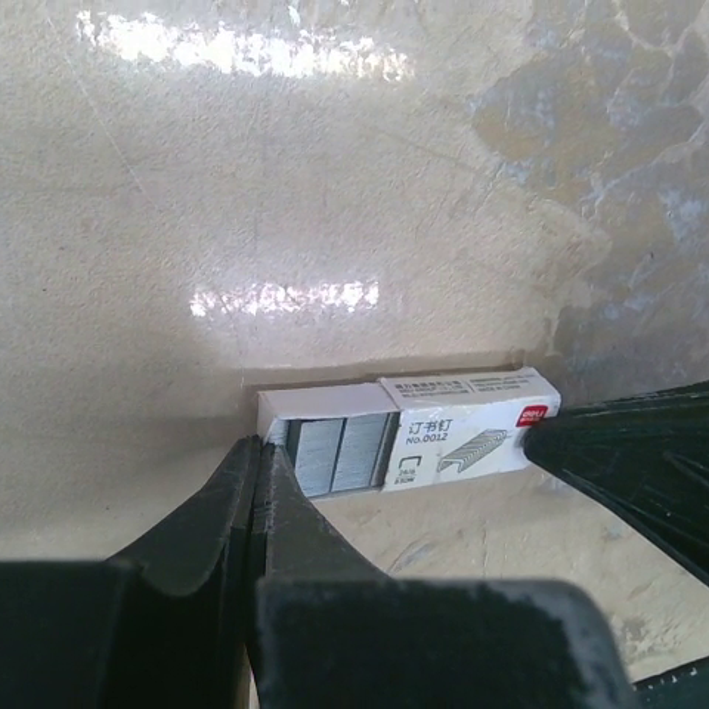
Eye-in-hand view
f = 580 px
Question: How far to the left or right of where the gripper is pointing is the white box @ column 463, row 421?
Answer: It comes to 56 mm right.

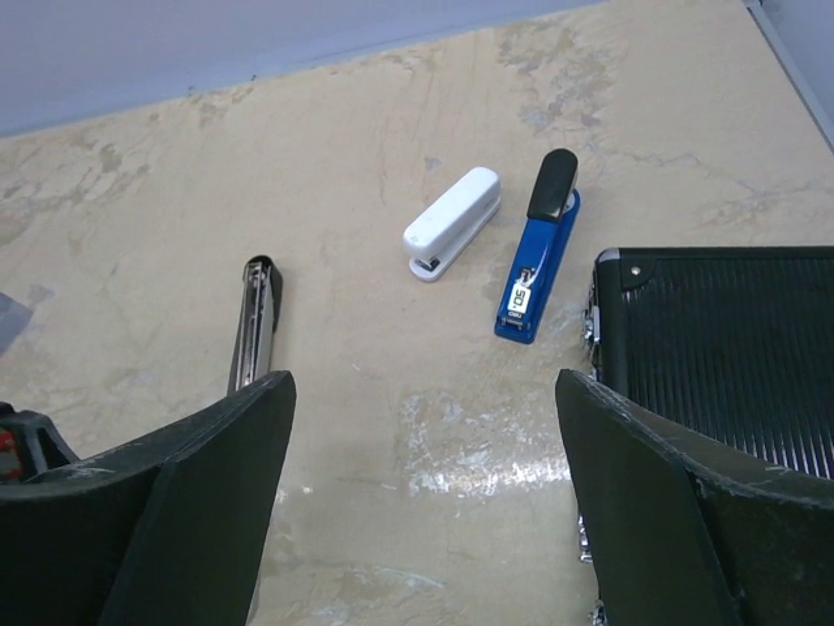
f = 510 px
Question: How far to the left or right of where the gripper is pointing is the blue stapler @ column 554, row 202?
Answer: It comes to 97 mm right.

